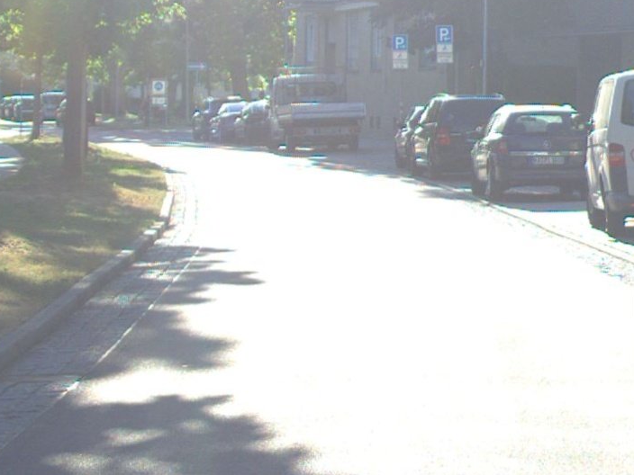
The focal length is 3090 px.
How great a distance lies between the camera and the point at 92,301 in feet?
72.1

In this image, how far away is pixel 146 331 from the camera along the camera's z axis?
20225mm

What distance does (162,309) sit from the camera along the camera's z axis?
21938 mm

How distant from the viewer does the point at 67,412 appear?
15375 mm

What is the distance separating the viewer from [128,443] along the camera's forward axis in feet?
45.2
